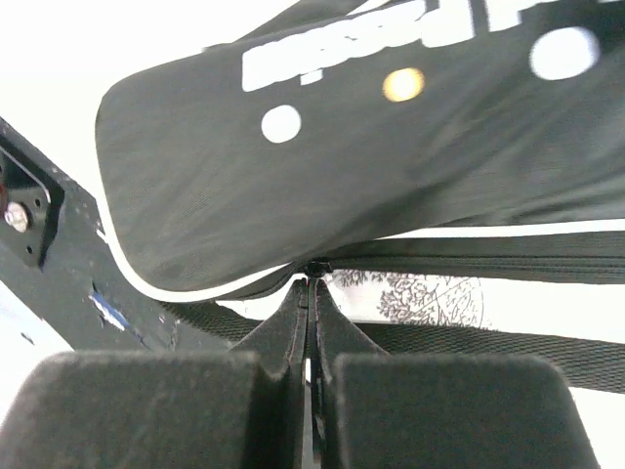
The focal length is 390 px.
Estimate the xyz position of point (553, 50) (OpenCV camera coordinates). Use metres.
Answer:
(0.074, -0.058, 0.116)

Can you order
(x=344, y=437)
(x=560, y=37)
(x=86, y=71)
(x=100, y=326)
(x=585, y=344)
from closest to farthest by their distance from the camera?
1. (x=344, y=437)
2. (x=560, y=37)
3. (x=585, y=344)
4. (x=86, y=71)
5. (x=100, y=326)

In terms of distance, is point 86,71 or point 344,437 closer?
point 344,437

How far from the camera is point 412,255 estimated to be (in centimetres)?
15.1

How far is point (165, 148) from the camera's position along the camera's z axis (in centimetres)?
15.4

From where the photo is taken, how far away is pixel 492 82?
12.2 cm

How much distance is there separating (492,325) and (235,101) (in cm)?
13.0

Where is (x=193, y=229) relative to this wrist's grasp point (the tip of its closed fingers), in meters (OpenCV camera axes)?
(-0.046, -0.023, 0.002)

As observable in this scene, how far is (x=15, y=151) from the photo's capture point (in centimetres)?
24.4

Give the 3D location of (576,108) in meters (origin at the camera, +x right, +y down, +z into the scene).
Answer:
(0.082, -0.040, 0.118)

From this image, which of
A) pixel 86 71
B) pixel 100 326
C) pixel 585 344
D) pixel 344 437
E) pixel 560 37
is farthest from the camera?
pixel 100 326

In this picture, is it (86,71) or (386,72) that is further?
(86,71)

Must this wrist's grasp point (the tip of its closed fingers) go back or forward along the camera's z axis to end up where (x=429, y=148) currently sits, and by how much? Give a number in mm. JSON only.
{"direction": "back", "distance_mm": 20}

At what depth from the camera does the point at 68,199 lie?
0.787ft

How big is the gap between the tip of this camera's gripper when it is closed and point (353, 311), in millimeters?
32

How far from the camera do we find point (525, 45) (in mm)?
118

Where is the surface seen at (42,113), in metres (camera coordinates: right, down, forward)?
(-0.161, -0.074, 0.226)

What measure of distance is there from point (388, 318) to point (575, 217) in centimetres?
7.9

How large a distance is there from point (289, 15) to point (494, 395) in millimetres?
153

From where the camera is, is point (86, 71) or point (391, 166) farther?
point (86, 71)

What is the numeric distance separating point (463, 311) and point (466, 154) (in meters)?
0.062

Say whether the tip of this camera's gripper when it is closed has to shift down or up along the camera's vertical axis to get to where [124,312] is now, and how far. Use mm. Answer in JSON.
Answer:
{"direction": "down", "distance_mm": 28}

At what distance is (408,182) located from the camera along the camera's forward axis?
13.2 cm

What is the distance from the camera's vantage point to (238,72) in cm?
14.1

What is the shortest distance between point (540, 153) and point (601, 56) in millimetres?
31

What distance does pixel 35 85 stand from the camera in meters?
0.222
